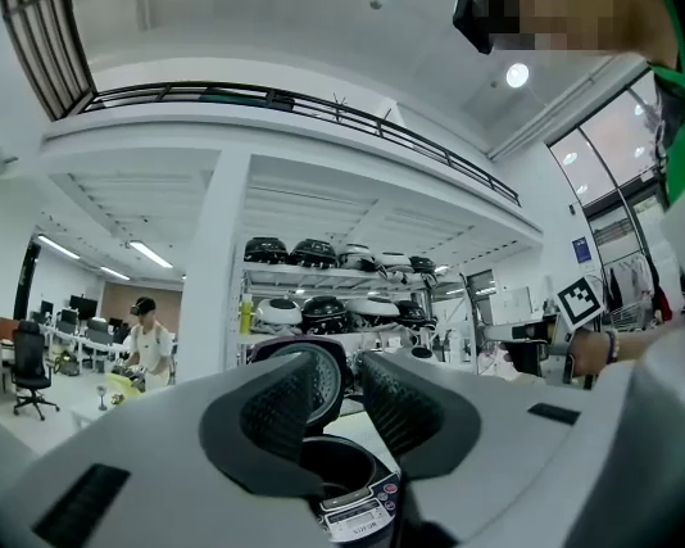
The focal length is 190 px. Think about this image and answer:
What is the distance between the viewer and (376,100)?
2.795 metres

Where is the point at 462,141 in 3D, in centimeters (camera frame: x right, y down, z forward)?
(273.2, -293.2, 339.9)

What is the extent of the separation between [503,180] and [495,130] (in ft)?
4.311

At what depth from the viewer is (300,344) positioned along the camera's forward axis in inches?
19.93

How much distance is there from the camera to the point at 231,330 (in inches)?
38.66

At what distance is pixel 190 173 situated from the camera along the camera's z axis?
1510 mm

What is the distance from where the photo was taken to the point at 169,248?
3.027 metres

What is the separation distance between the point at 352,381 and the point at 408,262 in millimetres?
1005

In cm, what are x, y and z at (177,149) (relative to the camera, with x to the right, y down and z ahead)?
(-121.6, -89.4, 99.1)

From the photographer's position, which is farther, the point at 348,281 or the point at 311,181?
the point at 348,281

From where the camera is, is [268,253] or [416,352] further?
[416,352]

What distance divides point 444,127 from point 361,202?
10.084 ft

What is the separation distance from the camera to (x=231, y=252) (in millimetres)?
1021

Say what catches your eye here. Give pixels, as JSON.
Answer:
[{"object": "cooker", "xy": [358, 503]}]

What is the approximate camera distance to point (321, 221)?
267.6cm

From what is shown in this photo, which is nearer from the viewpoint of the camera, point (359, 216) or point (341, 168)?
point (341, 168)

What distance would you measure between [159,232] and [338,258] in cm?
321.4

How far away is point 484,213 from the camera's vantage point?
2.125 m
